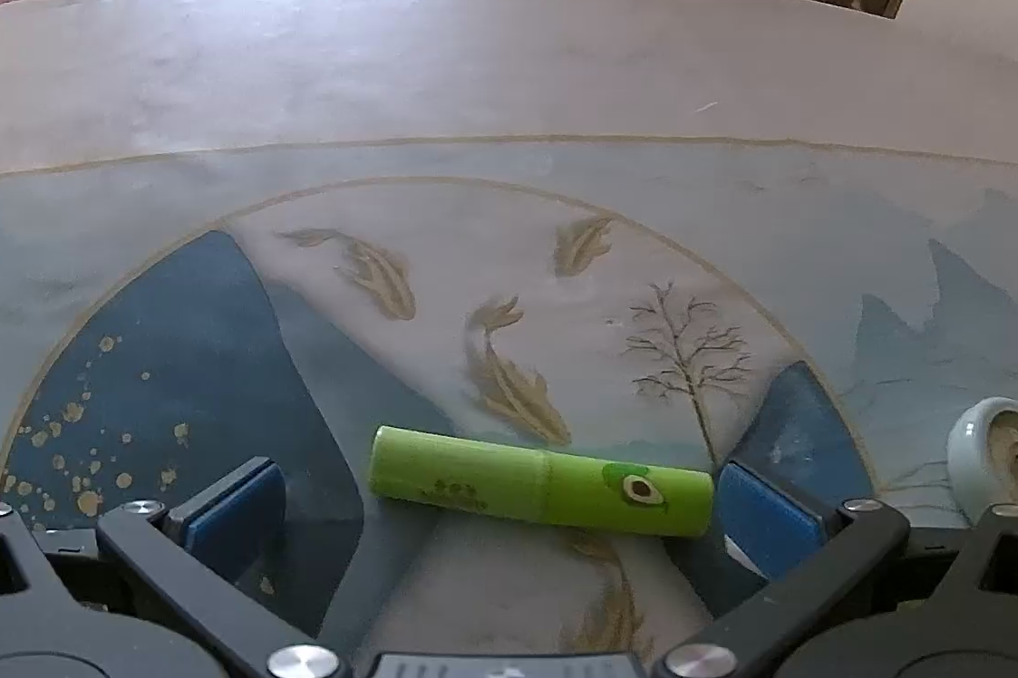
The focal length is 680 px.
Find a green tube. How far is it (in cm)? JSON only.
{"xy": [421, 468], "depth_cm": 14.9}
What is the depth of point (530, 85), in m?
0.28
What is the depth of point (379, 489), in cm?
15.0
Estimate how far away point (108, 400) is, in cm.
16.2
